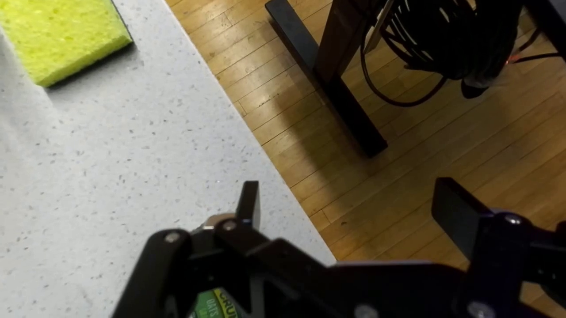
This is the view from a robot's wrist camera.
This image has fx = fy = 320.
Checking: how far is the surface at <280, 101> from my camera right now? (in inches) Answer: 43.7 in
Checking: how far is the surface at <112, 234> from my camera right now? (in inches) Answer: 9.3 in
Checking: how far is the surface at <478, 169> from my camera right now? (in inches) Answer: 43.7 in
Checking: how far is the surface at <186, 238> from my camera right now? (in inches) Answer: 4.2 in
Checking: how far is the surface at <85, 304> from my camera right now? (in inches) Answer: 9.1 in
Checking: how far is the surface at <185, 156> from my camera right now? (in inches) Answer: 9.5 in
